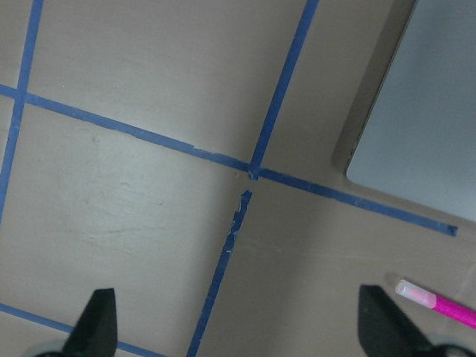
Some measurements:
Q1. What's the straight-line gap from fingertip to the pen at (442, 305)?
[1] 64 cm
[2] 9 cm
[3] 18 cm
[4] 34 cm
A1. 4

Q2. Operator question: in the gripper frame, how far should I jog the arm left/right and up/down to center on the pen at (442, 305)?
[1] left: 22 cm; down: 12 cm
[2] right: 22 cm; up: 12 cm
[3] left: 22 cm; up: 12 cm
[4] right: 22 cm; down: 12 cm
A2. 4

